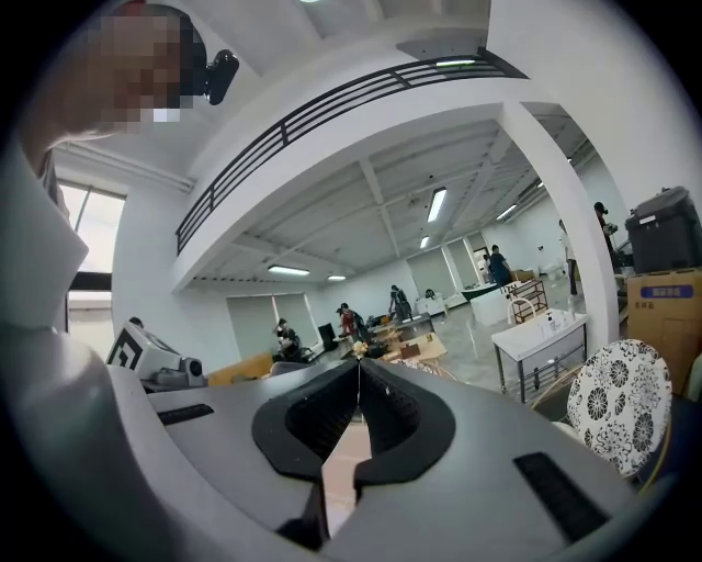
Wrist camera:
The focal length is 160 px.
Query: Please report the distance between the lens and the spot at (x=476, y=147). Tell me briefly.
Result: Along the camera's viewing axis, the spot at (x=476, y=147) is 1.60m out.
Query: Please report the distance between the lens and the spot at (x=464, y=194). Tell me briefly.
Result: Along the camera's viewing axis, the spot at (x=464, y=194) is 2.95m out.
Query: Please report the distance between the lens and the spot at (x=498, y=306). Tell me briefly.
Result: Along the camera's viewing axis, the spot at (x=498, y=306) is 2.99m out.
